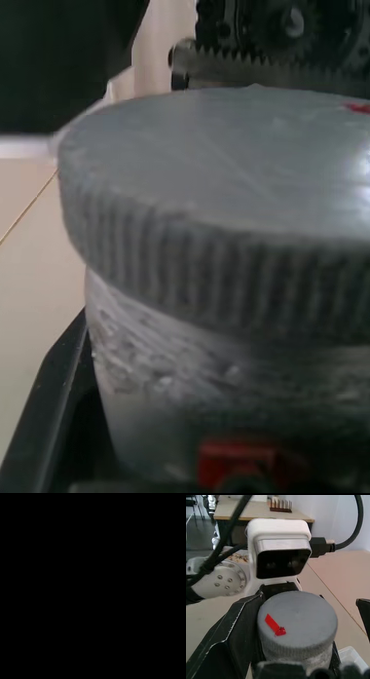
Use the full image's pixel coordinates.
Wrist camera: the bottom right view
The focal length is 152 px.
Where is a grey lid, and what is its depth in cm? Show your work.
Pixel: (301, 617)
Edge pixels: (257, 624), (337, 624)
Size in pixels = 337 − 257 = 80 px
Physical size ≈ 4.4 cm
Distance = focal length × physical size ÷ size in pixels = 152 × 4.4 ÷ 80 = 8.4 cm
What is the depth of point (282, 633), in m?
0.076
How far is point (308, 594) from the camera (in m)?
0.109
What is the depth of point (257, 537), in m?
0.100
